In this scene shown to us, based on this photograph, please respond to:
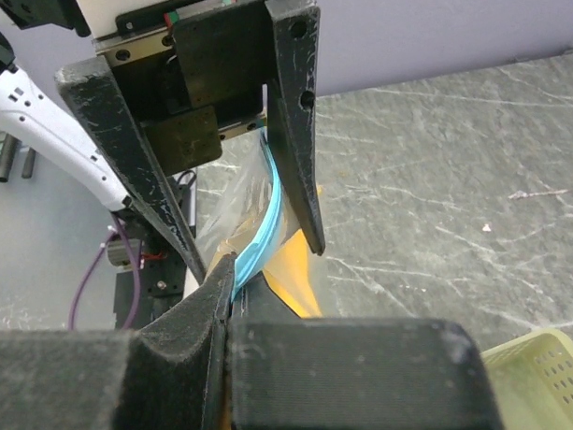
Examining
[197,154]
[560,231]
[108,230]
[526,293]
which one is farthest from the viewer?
[108,230]

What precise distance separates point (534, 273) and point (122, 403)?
2.083 ft

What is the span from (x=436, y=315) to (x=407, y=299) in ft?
0.132

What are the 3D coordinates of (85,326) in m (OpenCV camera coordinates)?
(-0.301, 0.167, 0.583)

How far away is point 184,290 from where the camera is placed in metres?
0.596

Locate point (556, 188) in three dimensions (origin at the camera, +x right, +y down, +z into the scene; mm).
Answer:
(398, -39, 626)

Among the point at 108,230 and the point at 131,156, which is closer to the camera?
the point at 131,156

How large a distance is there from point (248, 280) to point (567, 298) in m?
0.573

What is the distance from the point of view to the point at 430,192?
2.120 feet

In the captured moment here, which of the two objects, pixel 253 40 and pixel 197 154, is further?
pixel 197 154

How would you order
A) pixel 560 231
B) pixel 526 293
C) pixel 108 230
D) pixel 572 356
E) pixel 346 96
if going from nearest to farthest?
1. pixel 572 356
2. pixel 526 293
3. pixel 560 231
4. pixel 108 230
5. pixel 346 96

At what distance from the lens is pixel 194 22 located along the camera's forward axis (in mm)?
161

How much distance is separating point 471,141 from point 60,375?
29.27 inches

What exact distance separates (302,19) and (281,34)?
0.010 metres

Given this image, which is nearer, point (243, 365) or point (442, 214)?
point (243, 365)

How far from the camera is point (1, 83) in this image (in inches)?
16.04

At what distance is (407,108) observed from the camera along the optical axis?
0.740 metres

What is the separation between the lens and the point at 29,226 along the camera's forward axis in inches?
27.29

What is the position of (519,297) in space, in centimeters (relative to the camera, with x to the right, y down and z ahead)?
(30.1, 10.8, 54.8)

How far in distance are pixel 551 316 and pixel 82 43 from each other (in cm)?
81.2

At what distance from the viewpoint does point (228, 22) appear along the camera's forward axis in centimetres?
16.7

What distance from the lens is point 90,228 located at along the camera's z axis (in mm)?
676

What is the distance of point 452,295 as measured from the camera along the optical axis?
1.832ft
